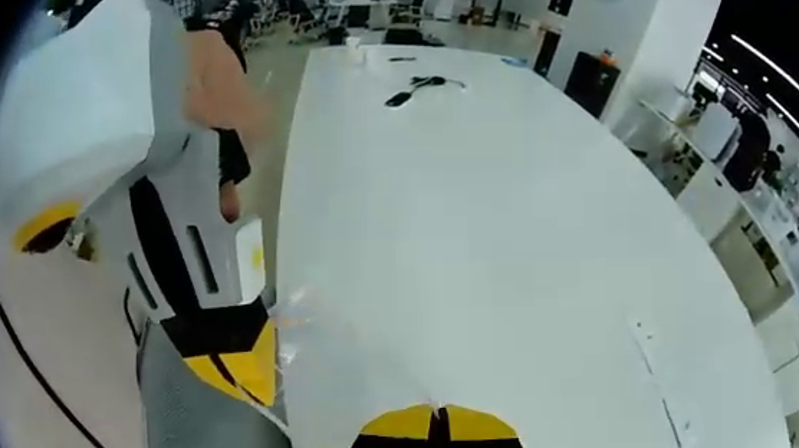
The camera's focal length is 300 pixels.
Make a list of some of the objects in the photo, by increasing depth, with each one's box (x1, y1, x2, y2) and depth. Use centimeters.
- clear plastic bag: [270, 287, 313, 376]; 39.6 cm
- white cup: [345, 36, 365, 65]; 110.1 cm

